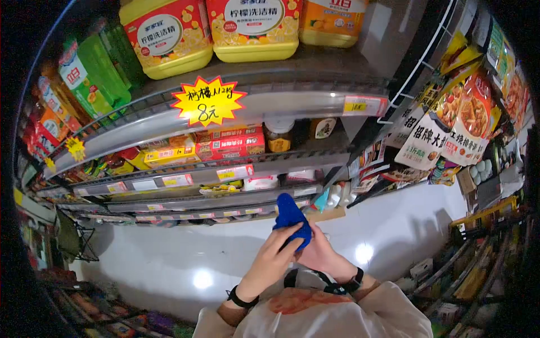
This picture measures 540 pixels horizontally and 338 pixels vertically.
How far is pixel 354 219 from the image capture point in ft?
4.839

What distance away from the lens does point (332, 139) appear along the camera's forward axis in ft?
1.507

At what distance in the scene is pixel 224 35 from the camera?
200 mm

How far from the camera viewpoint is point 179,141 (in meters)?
0.336

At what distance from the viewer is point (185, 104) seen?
8.38 inches

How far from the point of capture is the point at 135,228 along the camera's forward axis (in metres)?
1.610

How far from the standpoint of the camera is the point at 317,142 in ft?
1.530

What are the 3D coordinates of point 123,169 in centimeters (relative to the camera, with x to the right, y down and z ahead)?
(-44.7, 0.7, 36.0)

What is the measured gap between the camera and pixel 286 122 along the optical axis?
0.354 m

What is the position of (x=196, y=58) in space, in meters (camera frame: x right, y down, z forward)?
(-0.134, -0.186, 0.230)

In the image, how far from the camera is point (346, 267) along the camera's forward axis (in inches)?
12.28

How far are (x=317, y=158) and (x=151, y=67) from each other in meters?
0.468

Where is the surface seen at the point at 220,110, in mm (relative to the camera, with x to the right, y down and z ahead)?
(-80, -82, 233)
